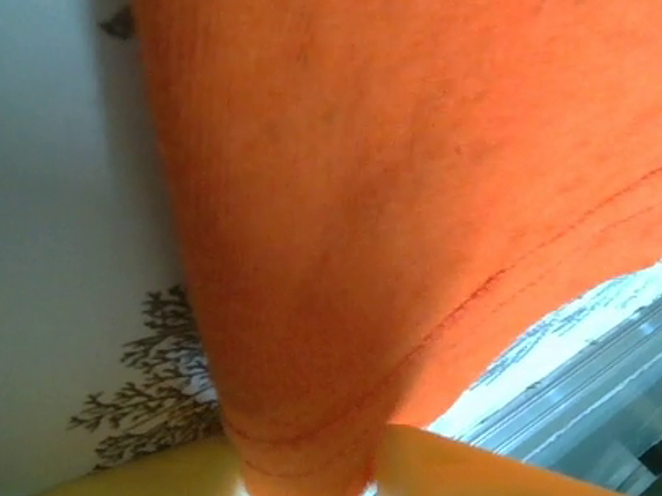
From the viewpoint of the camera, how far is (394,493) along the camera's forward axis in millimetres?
80

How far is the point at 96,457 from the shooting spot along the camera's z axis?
73mm

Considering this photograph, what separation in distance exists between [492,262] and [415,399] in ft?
0.081

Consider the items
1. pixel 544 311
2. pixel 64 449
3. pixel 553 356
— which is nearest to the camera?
pixel 64 449

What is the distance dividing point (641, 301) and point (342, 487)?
0.463 feet

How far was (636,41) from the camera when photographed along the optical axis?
0.075 metres

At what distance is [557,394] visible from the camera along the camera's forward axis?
0.709 ft

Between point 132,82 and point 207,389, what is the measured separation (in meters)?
0.045

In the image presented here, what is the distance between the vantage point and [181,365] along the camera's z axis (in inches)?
2.80

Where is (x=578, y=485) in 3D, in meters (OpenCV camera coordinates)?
(0.027, 0.026, 0.073)

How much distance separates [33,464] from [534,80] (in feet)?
0.222

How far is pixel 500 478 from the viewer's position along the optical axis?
2.93 inches

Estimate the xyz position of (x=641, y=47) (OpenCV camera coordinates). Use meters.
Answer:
(0.037, -0.024, 0.077)

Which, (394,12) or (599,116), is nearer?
(394,12)

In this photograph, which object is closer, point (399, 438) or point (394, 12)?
point (394, 12)

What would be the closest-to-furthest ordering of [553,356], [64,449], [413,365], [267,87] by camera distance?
[267,87] → [64,449] → [413,365] → [553,356]

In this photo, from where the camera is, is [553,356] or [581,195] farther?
[553,356]

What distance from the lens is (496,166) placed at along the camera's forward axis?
74 millimetres

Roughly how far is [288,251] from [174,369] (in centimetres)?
2.1

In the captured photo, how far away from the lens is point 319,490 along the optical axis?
94 mm

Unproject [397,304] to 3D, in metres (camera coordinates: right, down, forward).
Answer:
(0.008, 0.007, 0.079)

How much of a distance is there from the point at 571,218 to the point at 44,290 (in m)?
0.076

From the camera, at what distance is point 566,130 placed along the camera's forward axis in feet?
0.257
